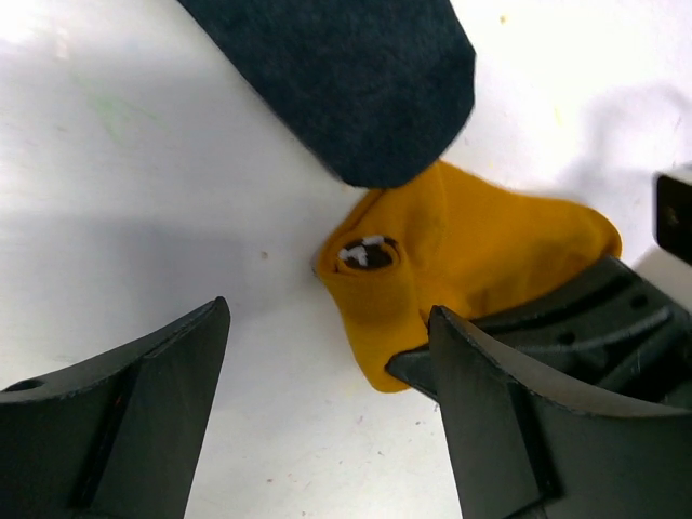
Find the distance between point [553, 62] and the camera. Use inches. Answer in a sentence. The distance between the lens and point [553, 62] is 8.5 inches.
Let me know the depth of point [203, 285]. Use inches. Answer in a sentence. In this image, the depth of point [203, 285] is roughly 6.3 inches.
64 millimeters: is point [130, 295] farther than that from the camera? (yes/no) Yes.
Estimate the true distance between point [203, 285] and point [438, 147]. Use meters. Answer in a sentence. The Euclidean distance from point [203, 285] to point [438, 147] measures 0.109 meters.
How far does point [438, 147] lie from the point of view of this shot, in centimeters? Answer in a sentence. The distance between the lens and point [438, 147] is 17.4 centimeters.
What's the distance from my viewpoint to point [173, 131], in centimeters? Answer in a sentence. Seen from the camera, point [173, 131] lies at a depth of 13.6 centimeters.
